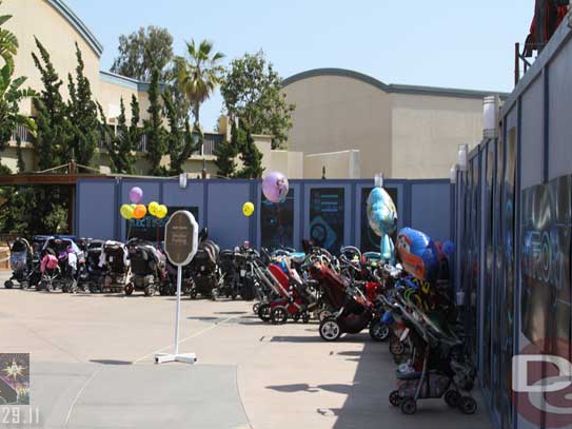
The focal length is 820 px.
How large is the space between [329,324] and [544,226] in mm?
8734

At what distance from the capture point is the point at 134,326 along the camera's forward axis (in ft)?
48.4

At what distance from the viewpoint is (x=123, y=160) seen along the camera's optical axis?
125ft

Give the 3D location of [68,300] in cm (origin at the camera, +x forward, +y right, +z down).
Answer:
(1920, -508, 202)

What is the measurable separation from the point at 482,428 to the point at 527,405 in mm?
2467

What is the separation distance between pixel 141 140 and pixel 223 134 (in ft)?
15.2

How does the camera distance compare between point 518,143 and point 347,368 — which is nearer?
point 518,143

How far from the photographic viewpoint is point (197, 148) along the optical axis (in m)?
40.9

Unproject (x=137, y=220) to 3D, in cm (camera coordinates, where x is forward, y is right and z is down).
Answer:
(2481, -449, 19)

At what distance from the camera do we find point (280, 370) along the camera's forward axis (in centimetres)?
1040

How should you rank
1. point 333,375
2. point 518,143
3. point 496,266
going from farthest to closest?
point 333,375 → point 496,266 → point 518,143

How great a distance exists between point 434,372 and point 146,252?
44.3 feet

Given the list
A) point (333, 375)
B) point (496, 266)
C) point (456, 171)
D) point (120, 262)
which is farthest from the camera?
point (120, 262)

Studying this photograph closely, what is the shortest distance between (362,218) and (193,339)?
11223 millimetres

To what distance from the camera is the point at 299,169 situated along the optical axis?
43.7 m

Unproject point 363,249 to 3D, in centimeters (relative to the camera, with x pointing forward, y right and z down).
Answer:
(2359, 224, 100)

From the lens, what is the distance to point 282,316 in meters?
15.3

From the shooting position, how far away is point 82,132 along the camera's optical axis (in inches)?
1482

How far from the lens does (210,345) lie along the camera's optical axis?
1253cm

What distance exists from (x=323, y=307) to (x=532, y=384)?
10.1 meters

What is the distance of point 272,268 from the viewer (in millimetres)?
15313

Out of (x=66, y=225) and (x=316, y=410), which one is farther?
(x=66, y=225)

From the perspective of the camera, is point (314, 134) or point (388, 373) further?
point (314, 134)
